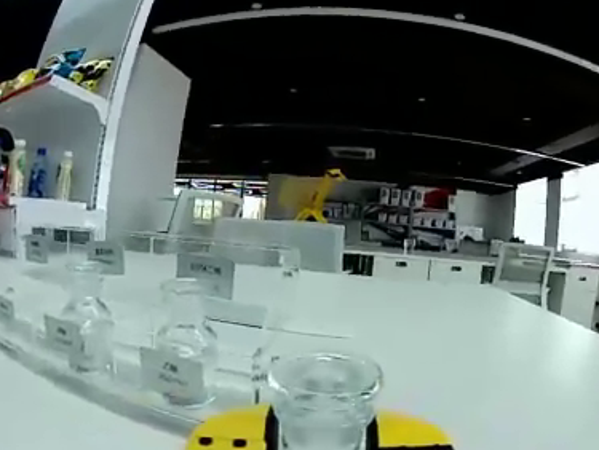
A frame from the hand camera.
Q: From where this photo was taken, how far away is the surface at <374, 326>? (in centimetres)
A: 48.0 cm
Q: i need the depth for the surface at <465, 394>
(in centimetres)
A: 25.2 cm
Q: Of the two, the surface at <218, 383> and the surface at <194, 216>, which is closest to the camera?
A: The surface at <218, 383>
